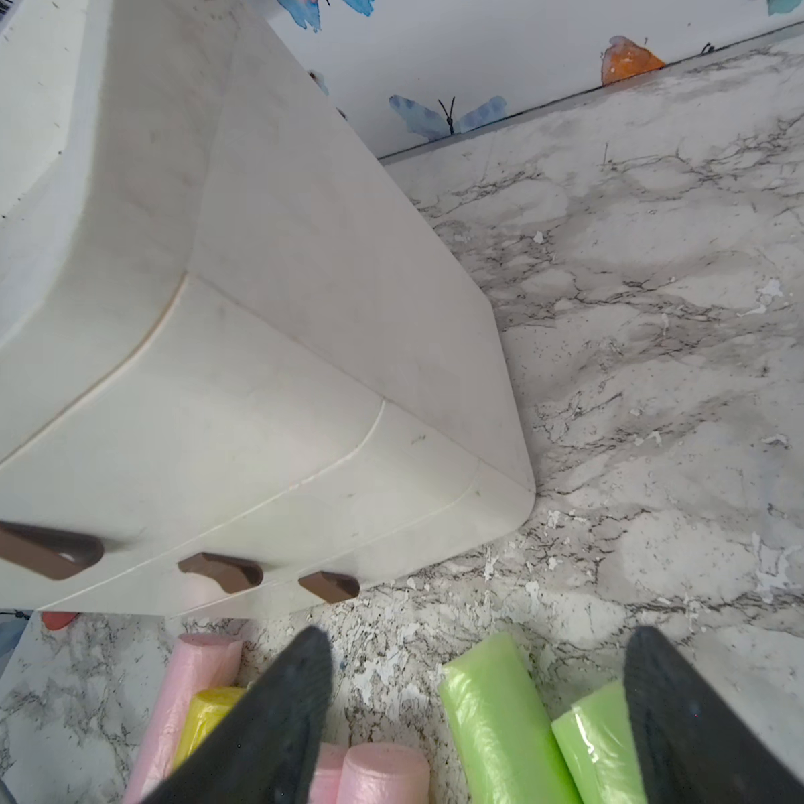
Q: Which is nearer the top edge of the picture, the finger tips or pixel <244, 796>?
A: The finger tips.
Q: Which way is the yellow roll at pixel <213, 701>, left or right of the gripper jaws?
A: Left.
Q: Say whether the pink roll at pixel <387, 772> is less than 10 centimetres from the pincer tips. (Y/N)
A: N.
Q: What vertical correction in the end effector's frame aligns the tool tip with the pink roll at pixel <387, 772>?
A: Down by 18 centimetres.
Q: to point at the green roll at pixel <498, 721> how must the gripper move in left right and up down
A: Right by 2 centimetres; down by 14 centimetres.
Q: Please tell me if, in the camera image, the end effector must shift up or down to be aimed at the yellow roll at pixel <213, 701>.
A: Down.
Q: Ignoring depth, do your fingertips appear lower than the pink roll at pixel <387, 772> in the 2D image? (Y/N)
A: N.
